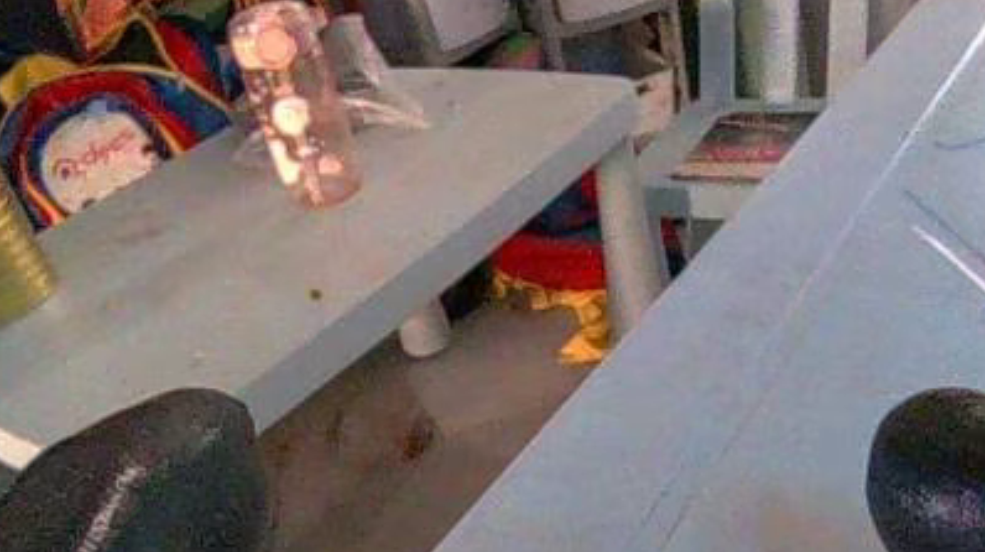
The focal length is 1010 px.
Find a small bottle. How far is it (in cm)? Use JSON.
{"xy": [290, 80], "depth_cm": 91.4}
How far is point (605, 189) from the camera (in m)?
1.11
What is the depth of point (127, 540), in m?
0.07
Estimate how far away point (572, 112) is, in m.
1.03
